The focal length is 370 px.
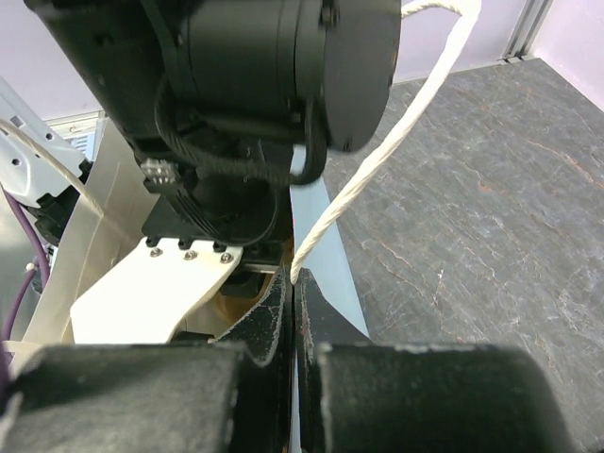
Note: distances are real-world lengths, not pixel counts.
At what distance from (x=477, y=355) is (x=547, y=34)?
2.839ft

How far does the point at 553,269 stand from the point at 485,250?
0.08m

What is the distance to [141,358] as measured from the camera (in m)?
0.03

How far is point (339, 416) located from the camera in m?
0.03

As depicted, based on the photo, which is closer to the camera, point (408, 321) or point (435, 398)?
point (435, 398)

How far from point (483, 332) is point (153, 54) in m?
0.41

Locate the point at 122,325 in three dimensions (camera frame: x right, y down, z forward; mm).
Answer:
(-73, 40, 150)

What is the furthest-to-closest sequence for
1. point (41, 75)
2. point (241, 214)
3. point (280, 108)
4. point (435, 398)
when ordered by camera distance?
point (41, 75) > point (241, 214) > point (280, 108) > point (435, 398)

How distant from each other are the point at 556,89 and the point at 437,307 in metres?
0.49

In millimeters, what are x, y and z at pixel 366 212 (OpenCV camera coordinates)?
(89, -20, 499)

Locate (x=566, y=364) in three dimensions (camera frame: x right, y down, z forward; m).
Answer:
(0.275, 0.142, 0.377)

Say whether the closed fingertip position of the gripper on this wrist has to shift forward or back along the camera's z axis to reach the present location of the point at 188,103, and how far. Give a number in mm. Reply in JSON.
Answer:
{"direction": "back", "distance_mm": 35}

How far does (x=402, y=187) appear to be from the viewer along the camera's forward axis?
52.1cm

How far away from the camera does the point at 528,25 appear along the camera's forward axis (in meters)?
0.69

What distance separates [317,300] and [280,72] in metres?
0.06

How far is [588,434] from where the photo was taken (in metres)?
0.34

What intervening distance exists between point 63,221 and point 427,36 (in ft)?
2.21

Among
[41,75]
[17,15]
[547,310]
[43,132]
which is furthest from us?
[41,75]

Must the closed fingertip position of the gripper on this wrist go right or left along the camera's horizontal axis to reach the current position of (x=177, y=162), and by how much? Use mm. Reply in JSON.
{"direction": "left", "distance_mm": 49}

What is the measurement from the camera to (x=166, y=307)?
0.15 metres

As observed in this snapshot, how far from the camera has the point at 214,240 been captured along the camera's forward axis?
18.1 centimetres

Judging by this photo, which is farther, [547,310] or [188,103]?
[547,310]

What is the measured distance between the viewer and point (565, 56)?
654 millimetres

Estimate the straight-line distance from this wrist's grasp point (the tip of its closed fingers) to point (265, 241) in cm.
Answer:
3.9

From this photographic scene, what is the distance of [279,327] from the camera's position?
0.291 ft

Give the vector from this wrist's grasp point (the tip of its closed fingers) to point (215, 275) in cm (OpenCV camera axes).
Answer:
(-3.7, 0.1, 1.9)

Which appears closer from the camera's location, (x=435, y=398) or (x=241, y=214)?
(x=435, y=398)
